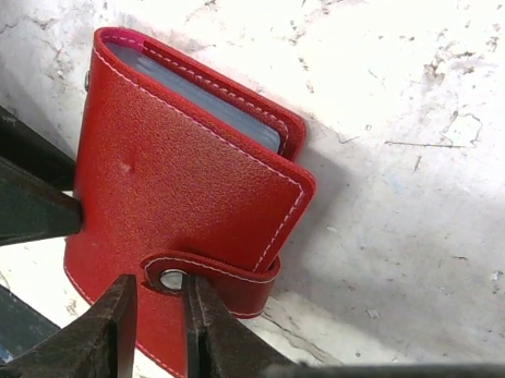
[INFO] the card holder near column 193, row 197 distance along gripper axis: 1.3 cm
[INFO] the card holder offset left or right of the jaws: right 1.0 cm
